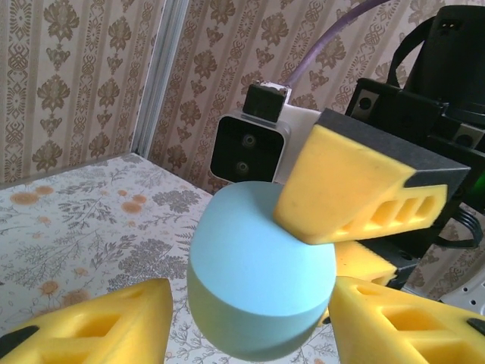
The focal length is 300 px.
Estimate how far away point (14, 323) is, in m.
0.338
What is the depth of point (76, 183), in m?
0.612
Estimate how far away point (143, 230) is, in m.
0.561
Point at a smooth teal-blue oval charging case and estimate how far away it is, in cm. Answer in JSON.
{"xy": [260, 284], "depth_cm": 6.7}
